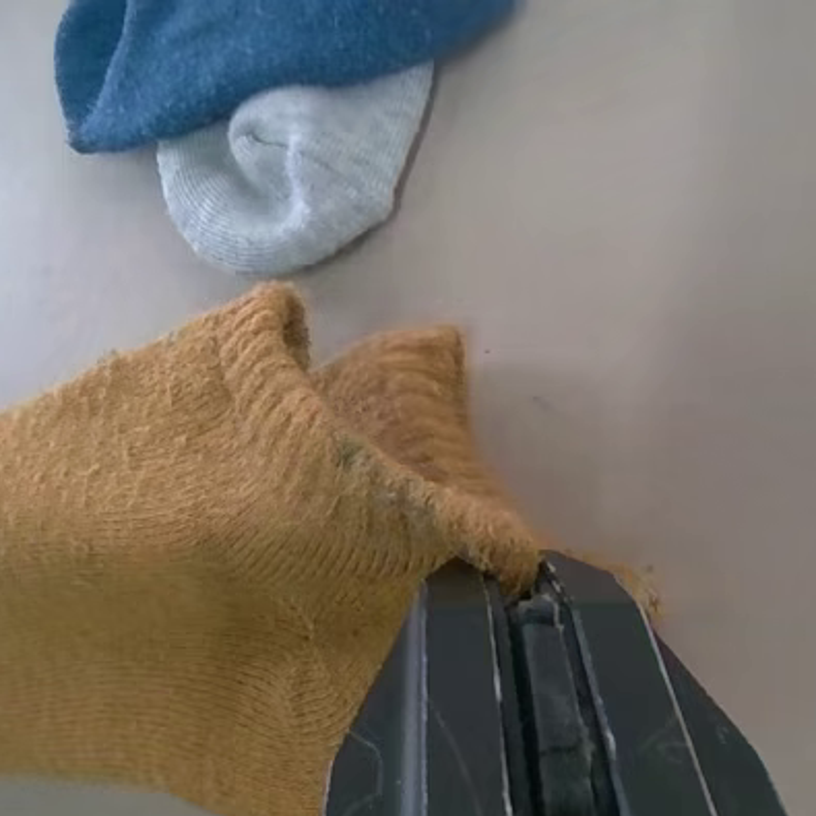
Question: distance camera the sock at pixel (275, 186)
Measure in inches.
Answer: Approx. 7.7 in

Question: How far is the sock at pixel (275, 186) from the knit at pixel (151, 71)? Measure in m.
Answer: Approx. 0.058 m

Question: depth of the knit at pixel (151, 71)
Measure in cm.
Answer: Approx. 21.6 cm

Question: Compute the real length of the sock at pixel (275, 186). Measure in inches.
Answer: Approx. 2.6 in

